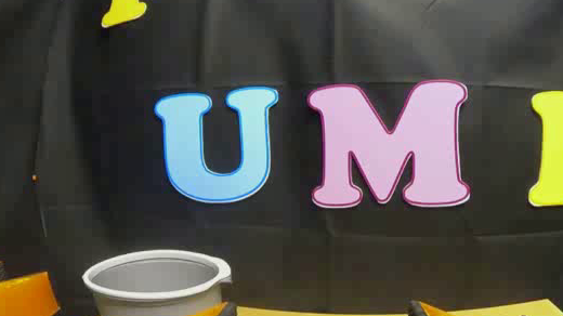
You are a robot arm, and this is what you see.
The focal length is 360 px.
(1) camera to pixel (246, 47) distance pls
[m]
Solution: The depth is 0.793 metres.
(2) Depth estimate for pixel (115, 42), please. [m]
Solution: 0.883 metres from the camera.
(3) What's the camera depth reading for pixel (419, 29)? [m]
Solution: It's 0.689 metres away.
